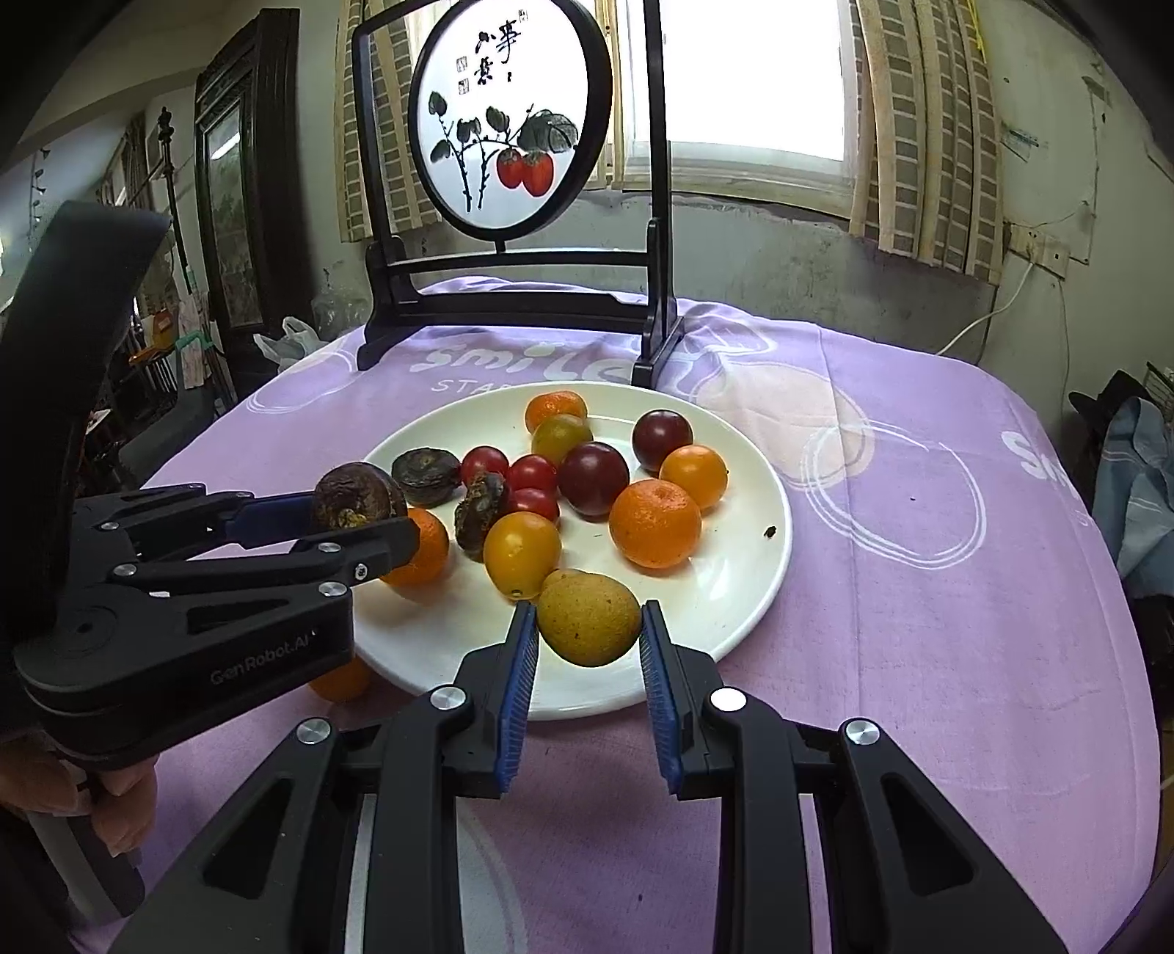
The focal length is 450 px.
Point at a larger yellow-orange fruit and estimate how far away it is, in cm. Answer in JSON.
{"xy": [654, 521], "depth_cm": 21.0}
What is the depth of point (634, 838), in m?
0.136
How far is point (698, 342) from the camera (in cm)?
44.6
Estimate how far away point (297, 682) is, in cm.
7.6
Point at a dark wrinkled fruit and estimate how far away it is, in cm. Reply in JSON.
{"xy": [425, 472], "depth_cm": 26.5}
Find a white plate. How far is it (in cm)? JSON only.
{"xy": [417, 634], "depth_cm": 20.0}
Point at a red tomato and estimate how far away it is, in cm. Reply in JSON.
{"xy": [527, 472], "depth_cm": 25.5}
